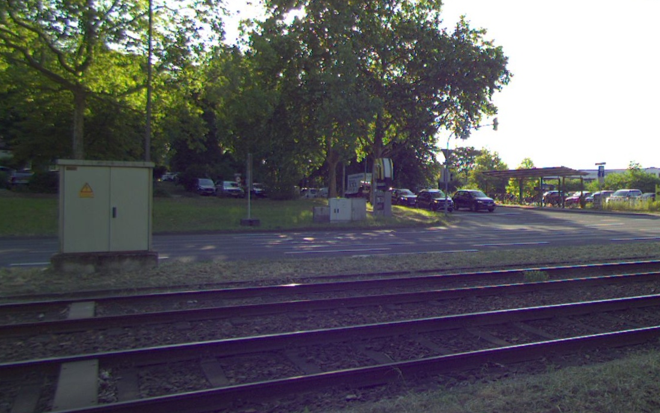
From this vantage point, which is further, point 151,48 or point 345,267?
point 151,48

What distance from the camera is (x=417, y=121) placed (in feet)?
142

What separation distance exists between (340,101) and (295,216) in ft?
22.0

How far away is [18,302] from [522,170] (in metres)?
55.3

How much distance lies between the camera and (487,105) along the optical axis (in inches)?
1901

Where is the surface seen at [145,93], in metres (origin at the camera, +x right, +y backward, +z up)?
(-7.97, -27.84, 4.80)

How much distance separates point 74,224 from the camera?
1043 centimetres

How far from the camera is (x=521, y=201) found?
53574 mm

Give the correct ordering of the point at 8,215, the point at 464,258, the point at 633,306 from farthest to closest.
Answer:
the point at 8,215 > the point at 464,258 > the point at 633,306

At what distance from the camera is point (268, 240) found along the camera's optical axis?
19528 millimetres

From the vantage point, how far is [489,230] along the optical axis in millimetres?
23401

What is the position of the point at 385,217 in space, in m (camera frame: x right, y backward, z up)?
(2.96, -30.97, -0.54)

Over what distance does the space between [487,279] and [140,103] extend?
27.7 meters

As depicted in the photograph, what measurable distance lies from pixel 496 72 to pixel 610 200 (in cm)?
1642

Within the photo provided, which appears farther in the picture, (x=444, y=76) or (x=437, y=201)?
(x=437, y=201)

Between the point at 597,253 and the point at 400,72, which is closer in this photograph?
the point at 597,253

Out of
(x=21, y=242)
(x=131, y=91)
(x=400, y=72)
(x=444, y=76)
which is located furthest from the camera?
(x=400, y=72)

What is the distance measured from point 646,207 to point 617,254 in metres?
33.9

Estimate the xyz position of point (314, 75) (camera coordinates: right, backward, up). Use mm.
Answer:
(-878, -38119, 7991)

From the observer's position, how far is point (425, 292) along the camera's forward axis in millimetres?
8859

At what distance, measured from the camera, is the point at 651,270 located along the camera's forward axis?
1057cm

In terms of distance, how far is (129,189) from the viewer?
35.1 ft

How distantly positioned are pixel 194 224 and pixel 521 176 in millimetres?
42441
